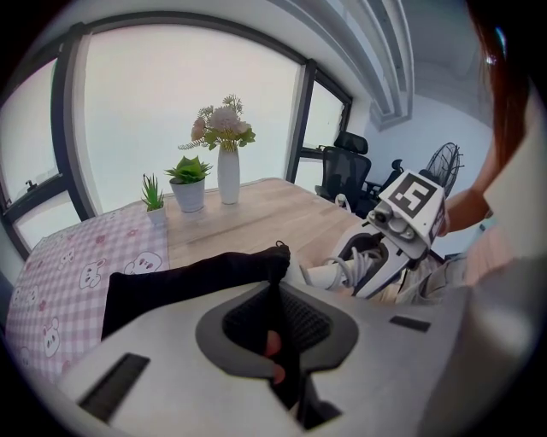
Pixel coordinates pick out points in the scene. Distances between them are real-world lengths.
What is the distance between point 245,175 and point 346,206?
0.975m

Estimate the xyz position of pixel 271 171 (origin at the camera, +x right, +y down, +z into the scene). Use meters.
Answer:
(-0.014, -0.445, 1.213)

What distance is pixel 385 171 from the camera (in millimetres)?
1909

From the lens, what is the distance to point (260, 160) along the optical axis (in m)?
1.076

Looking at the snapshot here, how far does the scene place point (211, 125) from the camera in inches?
9.96

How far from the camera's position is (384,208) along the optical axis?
149 mm

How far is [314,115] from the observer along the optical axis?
111.7cm

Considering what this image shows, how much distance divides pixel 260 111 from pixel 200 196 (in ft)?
2.977

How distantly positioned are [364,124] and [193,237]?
7.042 feet

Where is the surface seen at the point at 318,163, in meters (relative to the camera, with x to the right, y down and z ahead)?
(0.579, -0.692, 1.522)

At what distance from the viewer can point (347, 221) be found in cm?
45.8

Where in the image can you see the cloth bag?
(191, 282)

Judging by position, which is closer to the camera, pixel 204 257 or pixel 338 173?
pixel 204 257

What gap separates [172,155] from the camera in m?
0.650

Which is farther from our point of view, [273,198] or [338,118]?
[338,118]

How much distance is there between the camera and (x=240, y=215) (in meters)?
0.391

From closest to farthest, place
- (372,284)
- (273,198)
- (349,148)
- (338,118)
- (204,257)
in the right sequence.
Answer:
1. (372,284)
2. (204,257)
3. (273,198)
4. (349,148)
5. (338,118)

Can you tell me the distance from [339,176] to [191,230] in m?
1.284
